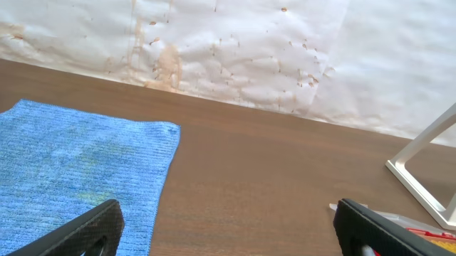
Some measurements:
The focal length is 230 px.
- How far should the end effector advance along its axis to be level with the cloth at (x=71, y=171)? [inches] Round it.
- 7 inches.
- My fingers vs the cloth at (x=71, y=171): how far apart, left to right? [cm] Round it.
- Left 22 centimetres.
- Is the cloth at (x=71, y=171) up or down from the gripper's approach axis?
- Down.
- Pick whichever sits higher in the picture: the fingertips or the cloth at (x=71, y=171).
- The cloth at (x=71, y=171).
